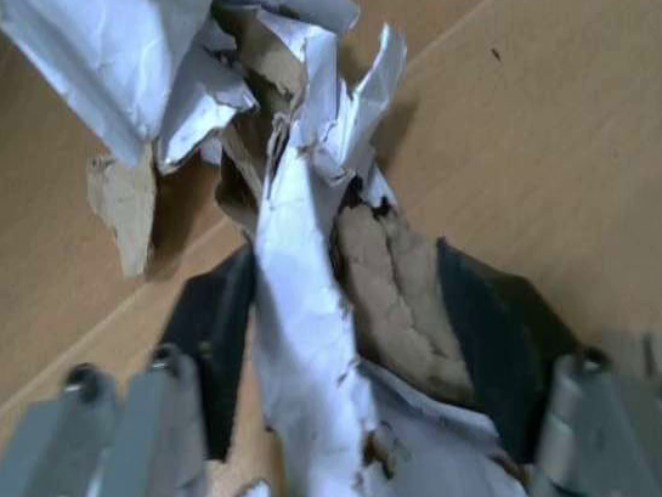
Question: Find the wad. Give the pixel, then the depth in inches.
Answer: (299, 278), 4.2 inches

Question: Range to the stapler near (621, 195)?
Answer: Not in frame.

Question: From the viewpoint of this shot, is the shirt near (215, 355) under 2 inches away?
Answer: No shirt visible.

